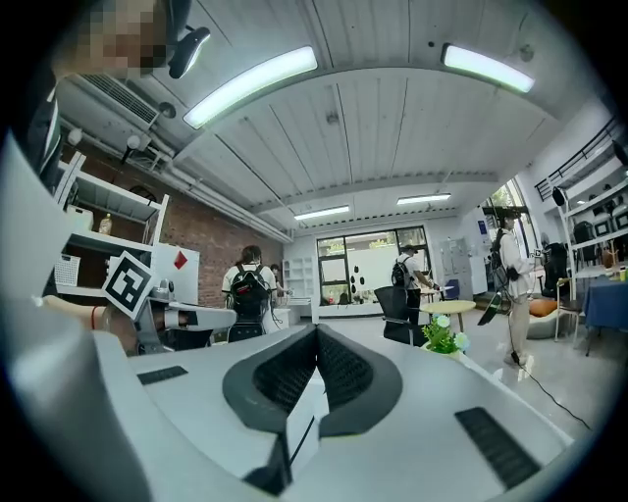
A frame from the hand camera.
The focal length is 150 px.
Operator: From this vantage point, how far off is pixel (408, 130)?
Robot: 142 centimeters.
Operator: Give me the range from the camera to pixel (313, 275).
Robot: 416 centimeters.
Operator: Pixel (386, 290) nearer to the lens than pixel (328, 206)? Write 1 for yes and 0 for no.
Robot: 1
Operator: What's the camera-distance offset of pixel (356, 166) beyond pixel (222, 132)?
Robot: 83 centimeters.
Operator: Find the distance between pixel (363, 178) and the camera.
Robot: 248 centimeters.
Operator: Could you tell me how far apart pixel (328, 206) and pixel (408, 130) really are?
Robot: 229 centimeters.
